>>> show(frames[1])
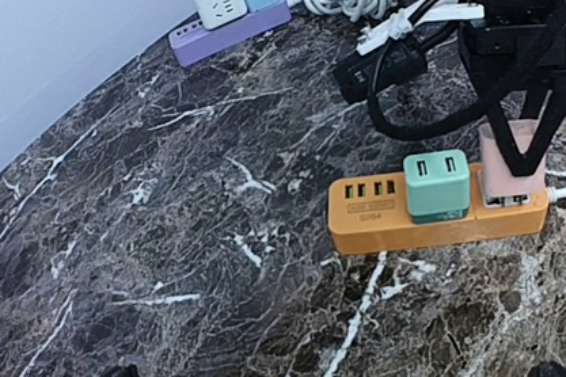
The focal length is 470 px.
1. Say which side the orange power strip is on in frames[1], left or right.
right
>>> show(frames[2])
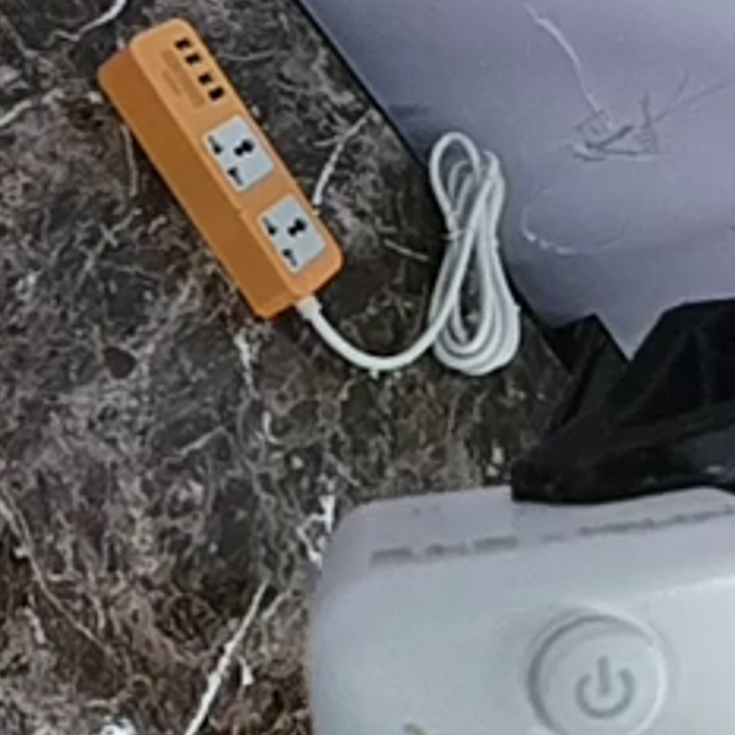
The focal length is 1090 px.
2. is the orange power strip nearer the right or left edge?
left
